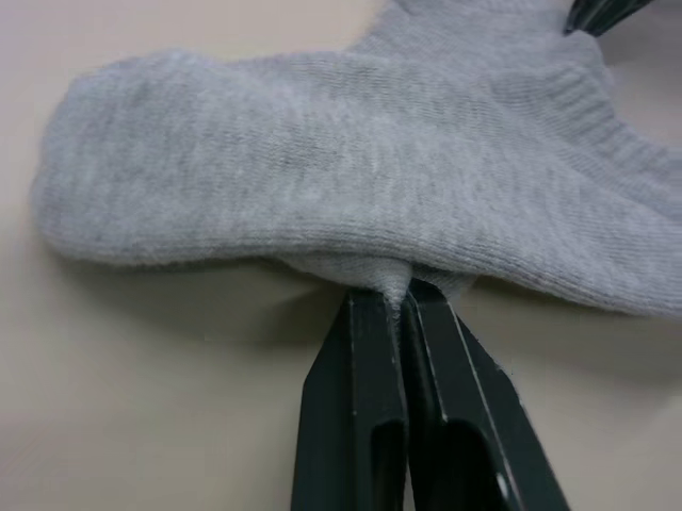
How far away does pixel x=180, y=109 sit from the point where this was shot? 79 mm.
Roughly how far is pixel x=357, y=75 from pixel x=665, y=269 in the actual scene? 85 mm.
Give me the depth of pixel x=256, y=78. 93 mm.
At what distance from the camera does pixel x=141, y=103 appear? 80 mm.
How far into the scene is pixel x=137, y=93, counting from the camera? 81 mm.
Compute the depth of pixel x=665, y=269 in camera coordinates. 94 mm.
Camera-to-pixel x=357, y=75 range? 104 mm.
Looking at this photo, what's the depth of pixel x=661, y=217? 104 mm.
